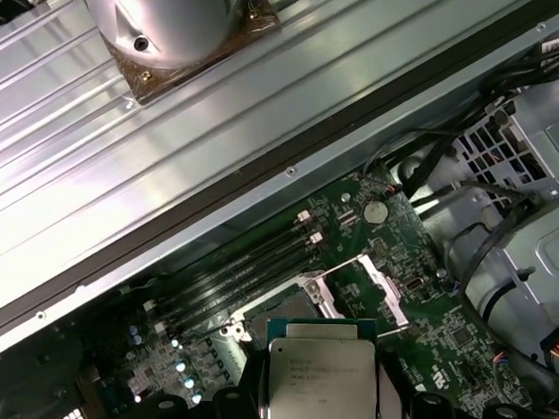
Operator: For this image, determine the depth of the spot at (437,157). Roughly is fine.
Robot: 33 centimeters
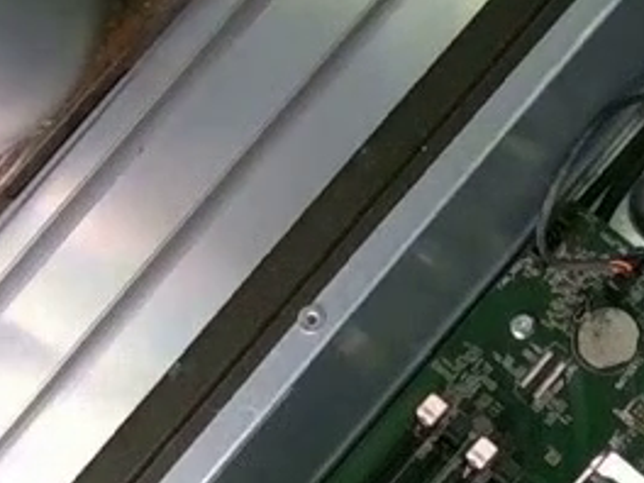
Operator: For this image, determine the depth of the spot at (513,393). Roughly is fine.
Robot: 31 centimeters
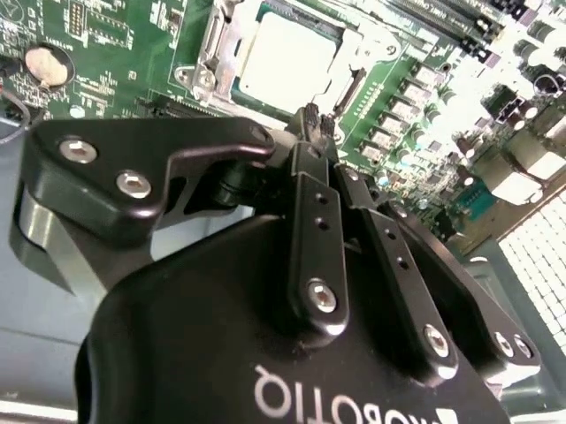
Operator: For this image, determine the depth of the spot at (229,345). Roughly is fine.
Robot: 6 centimeters
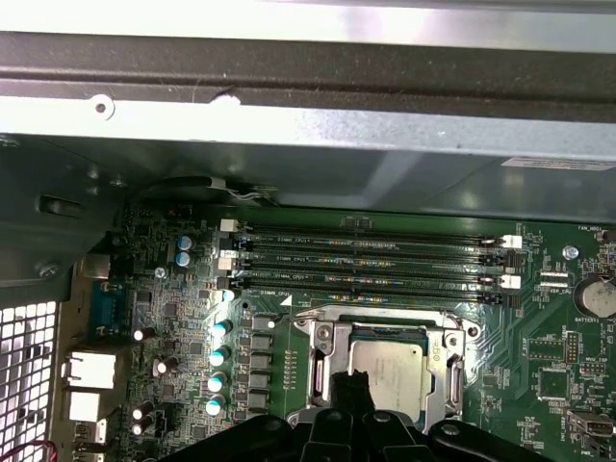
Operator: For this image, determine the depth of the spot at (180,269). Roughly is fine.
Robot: 22 centimeters
